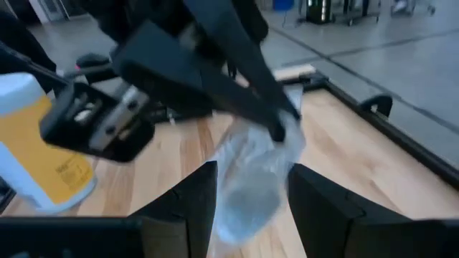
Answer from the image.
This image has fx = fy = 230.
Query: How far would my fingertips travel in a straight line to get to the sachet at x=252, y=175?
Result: 0.003 metres
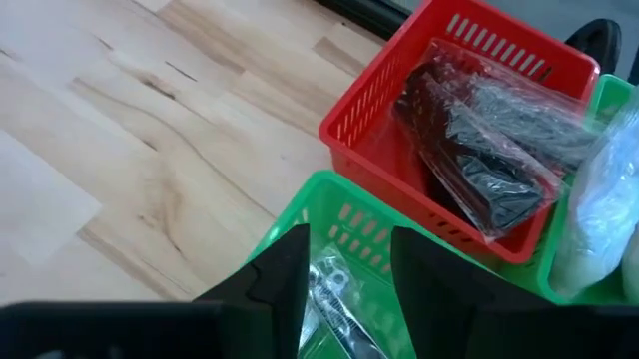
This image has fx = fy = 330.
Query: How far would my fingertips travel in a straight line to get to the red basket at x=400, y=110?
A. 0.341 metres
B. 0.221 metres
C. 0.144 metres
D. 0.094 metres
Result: C.
